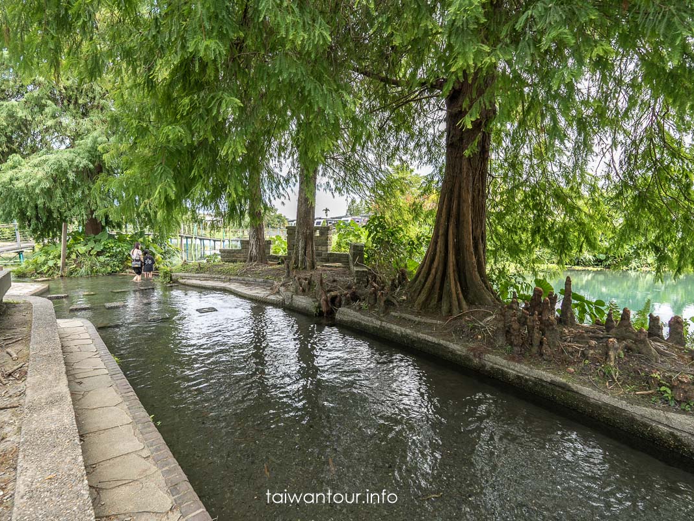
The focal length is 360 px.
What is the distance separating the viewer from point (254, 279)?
11.2m

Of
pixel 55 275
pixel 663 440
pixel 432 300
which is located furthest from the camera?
pixel 55 275

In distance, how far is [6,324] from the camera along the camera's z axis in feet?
14.3

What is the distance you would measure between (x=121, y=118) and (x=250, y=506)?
4.39m

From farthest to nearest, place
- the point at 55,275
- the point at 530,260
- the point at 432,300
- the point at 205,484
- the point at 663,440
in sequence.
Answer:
the point at 55,275 > the point at 530,260 > the point at 432,300 > the point at 663,440 > the point at 205,484

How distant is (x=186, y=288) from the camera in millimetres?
11041

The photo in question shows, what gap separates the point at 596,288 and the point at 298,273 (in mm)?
10994

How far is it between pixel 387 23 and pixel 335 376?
397 cm

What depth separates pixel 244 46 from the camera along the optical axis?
3.70 m

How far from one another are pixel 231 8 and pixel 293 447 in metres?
3.83

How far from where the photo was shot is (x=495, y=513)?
254cm

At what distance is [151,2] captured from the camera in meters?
3.23

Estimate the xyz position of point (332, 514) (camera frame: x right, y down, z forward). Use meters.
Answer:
(-0.11, 1.75, 2.48)

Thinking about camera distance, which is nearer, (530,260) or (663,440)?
(663,440)

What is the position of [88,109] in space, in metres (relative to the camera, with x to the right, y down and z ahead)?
(-10.71, -6.22, 14.49)

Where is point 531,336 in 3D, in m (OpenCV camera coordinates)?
(2.30, 0.95, 4.63)

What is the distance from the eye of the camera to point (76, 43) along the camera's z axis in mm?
3490

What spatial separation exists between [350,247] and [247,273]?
3.53 metres

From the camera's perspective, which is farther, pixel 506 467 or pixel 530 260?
pixel 530 260

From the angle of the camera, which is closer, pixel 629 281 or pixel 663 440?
pixel 663 440

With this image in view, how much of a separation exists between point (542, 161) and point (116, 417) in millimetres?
7448

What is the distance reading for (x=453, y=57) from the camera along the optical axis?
9.99 ft

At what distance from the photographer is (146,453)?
240cm
